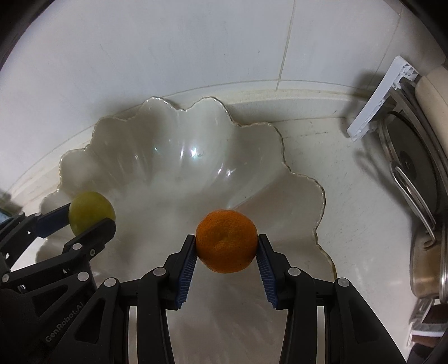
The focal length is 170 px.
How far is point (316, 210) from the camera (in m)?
0.111
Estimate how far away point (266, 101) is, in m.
0.188
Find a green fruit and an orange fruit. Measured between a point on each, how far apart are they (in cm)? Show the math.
Green fruit: at (89, 207), depth ≈ 10.6 cm
Orange fruit: at (226, 235), depth ≈ 10.2 cm
Gap across the image ≈ 11.0 cm
Depth gap = 10.6 − 10.2 = 0.4 cm
Distance = √(gap across the image² + depth gap²) = √(11.0² + 0.4²) = 11.0 cm
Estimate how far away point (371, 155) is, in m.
0.211
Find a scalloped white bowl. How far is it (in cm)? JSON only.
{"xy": [167, 166], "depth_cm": 17.9}
